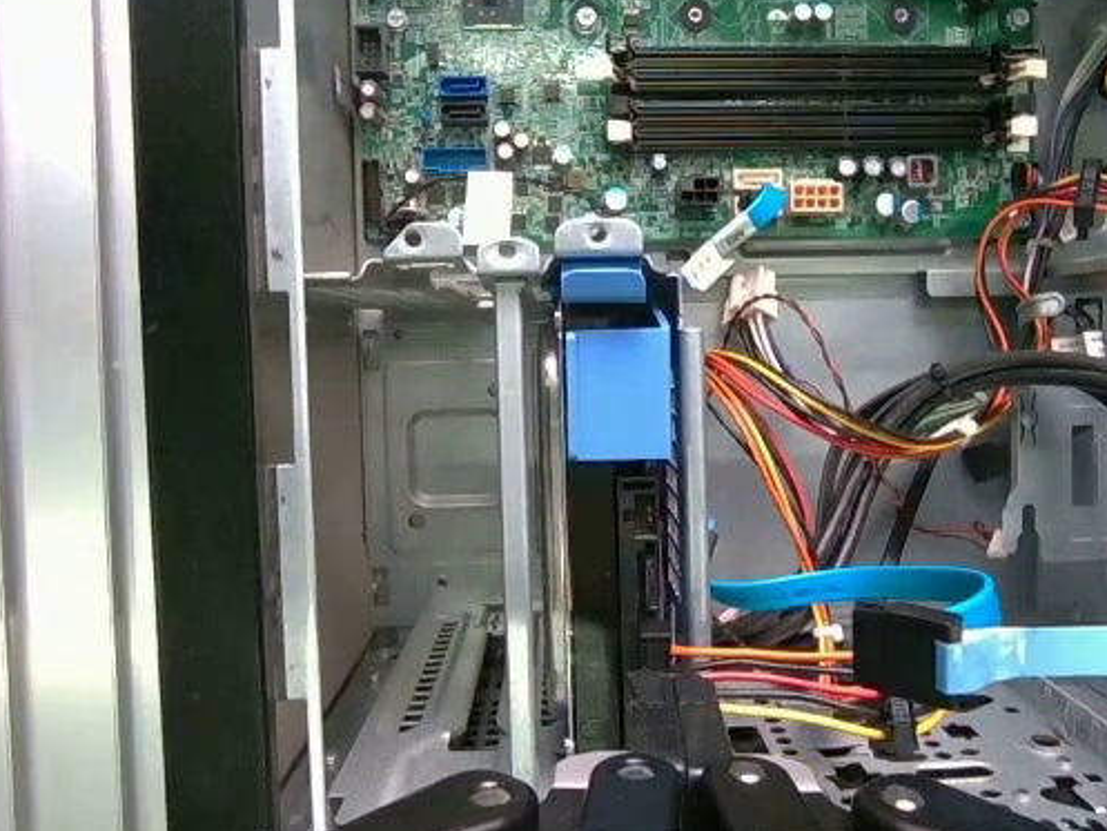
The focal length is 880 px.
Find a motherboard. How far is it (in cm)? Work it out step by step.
Position in the image: (622, 21)
Edges: (357, 36), (1032, 36)
Span in the image = 1032 − 357 = 675 px
Actual span ≈ 24.5 cm
Depth = focal length × actual span / span in the image = 880 × 24.5 / 675 = 31.9 cm
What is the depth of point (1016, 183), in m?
0.33
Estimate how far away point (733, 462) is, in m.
0.34
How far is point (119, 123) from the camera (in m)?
0.32
